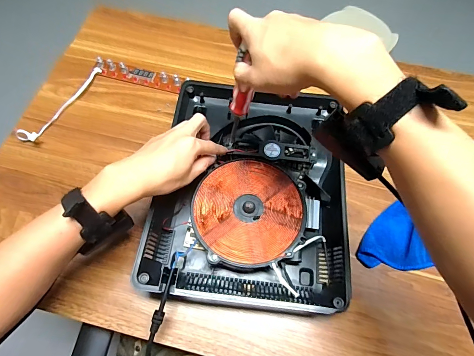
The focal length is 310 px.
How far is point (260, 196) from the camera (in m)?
0.450
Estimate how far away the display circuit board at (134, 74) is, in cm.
60.0
